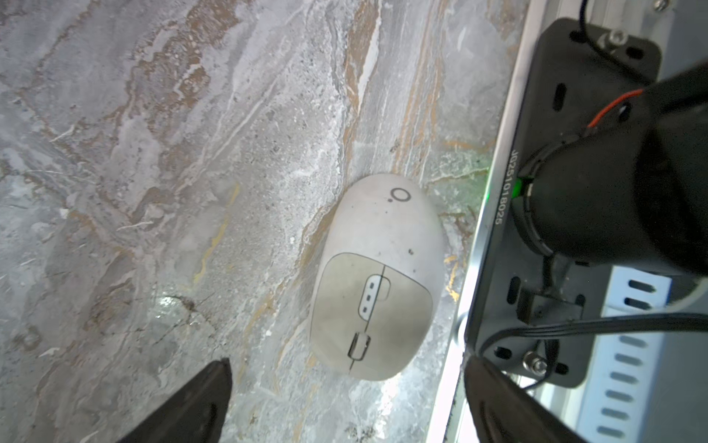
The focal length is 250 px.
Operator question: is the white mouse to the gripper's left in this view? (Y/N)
N
